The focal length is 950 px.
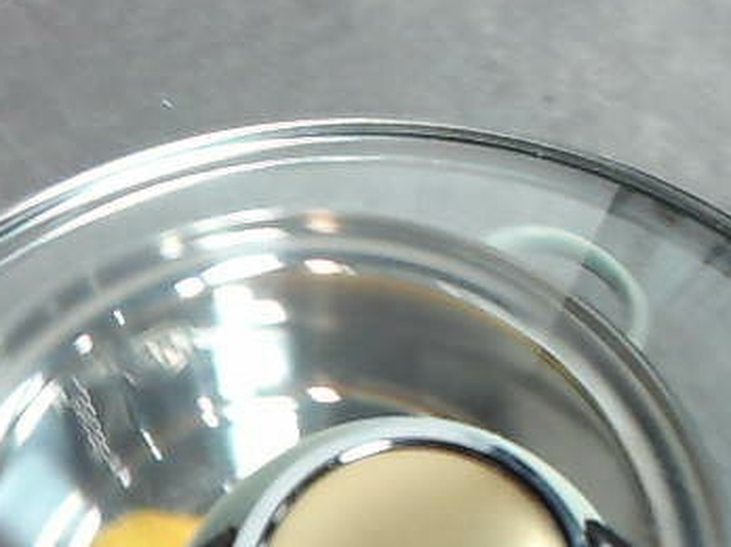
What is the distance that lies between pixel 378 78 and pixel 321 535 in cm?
52.2

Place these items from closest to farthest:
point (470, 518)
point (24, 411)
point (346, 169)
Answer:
point (470, 518)
point (24, 411)
point (346, 169)

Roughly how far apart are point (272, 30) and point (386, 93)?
3.55 inches

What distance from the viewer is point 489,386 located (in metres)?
0.211

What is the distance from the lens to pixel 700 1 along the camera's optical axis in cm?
67.3

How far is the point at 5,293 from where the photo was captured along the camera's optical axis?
0.670ft

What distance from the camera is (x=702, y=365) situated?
21.4 centimetres

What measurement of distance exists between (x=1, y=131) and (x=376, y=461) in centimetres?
50.6

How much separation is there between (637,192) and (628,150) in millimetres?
375

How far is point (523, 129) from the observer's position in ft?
1.916

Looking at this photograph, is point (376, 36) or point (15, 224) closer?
point (15, 224)

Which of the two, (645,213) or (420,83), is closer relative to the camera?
(645,213)

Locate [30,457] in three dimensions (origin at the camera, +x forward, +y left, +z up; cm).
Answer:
(19.5, 6.8, -3.8)

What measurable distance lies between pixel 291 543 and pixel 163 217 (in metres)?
0.121

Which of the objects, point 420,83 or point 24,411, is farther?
point 420,83

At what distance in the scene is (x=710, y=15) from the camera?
2.175ft

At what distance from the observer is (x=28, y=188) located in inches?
21.14

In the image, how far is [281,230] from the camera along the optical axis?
0.217 metres

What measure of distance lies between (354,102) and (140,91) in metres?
0.127

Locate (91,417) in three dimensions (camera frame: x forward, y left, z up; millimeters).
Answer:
(201, 57, -30)

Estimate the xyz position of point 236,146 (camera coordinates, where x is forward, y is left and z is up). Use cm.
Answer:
(22.2, 2.9, 2.9)

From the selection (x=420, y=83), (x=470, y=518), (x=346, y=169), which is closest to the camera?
(x=470, y=518)

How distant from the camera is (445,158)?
223 mm
